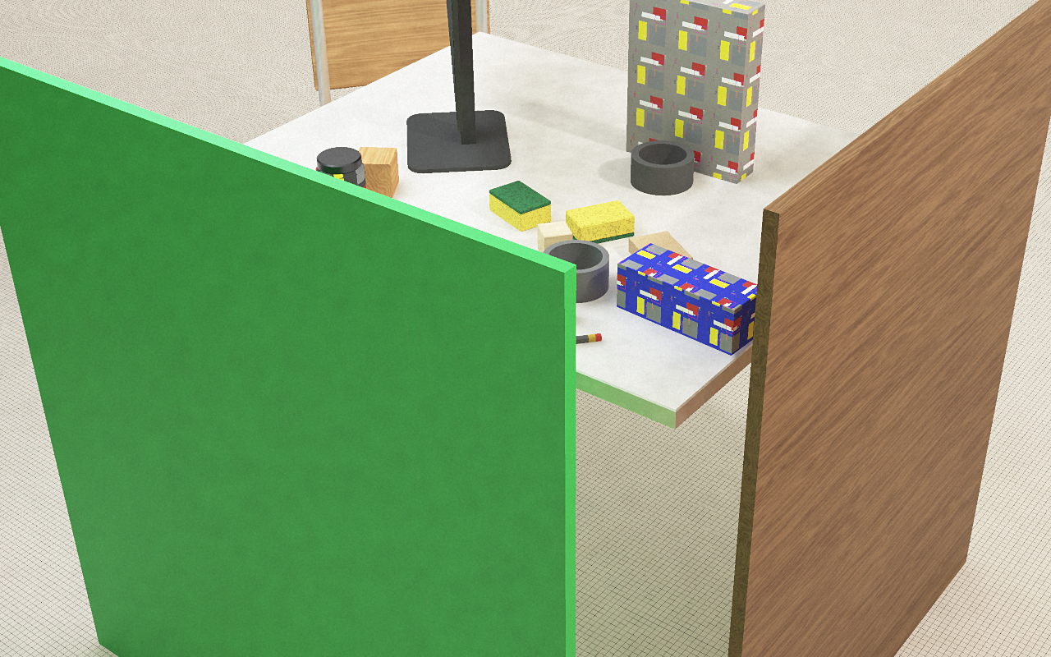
Operator: Tell me the distance from the viewpoint to the battery seen at <589, 338>. Answer in m. Round it.
Robot: Somewhere near 1.9 m.
Operator: Give me the depth of the box seen at <688, 297>. Answer in m. Round it.
Robot: Maybe 1.9 m.
Operator: Depth reading at the surface at <732, 391> in m? Round it.
Robot: That's 3.2 m.
Operator: How far off is the monitor seen at <439, 129> from whoever took this picture in m? Round it.
Robot: Depth: 2.5 m.
Operator: Depth check: is the surface at <682, 260> in front of the surface at <485, 158> from the camera's point of view? (yes/no)
Robot: yes
